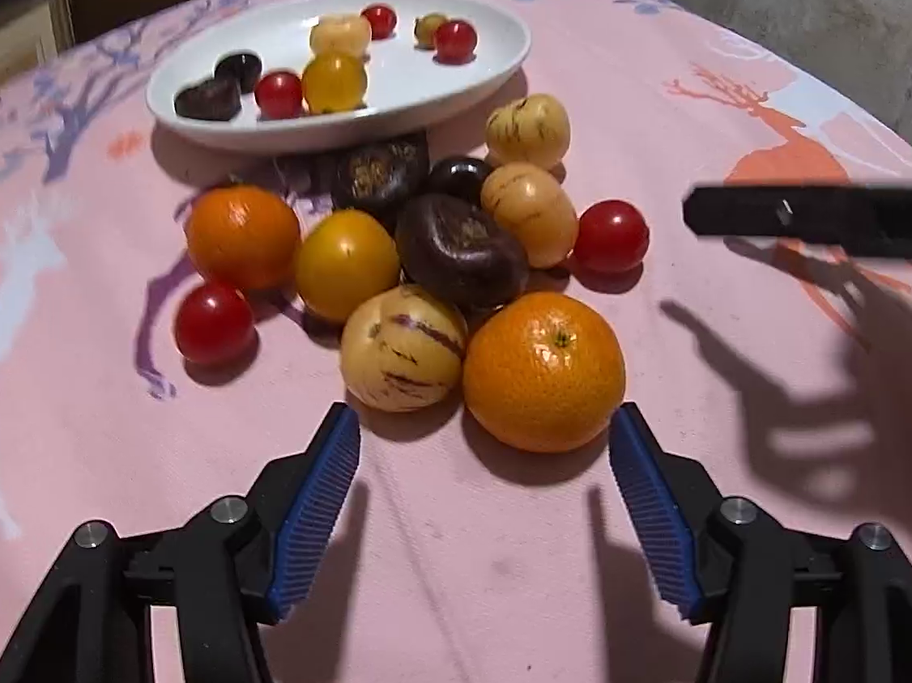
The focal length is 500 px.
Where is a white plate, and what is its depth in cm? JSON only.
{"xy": [415, 75], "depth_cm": 30.4}
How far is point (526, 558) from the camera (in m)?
0.12
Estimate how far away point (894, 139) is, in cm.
30.1
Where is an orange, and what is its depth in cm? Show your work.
Position in the image: (546, 364)
Edges: (489, 431), (602, 318)
Apparent size = √((602 - 489)² + (431 - 318)²) = 160 px
Real size ≈ 4.4 cm
Depth = focal length × real size / apparent size = 500 × 4.4 / 160 = 13.8 cm
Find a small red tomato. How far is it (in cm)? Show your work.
Position in the image: (613, 229)
Edges: (605, 274), (620, 201)
Apparent size = √((620 - 605)² + (274 - 201)²) = 75 px
Real size ≈ 3.0 cm
Depth = focal length × real size / apparent size = 500 × 3.0 / 75 = 20.0 cm
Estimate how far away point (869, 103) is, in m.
1.05
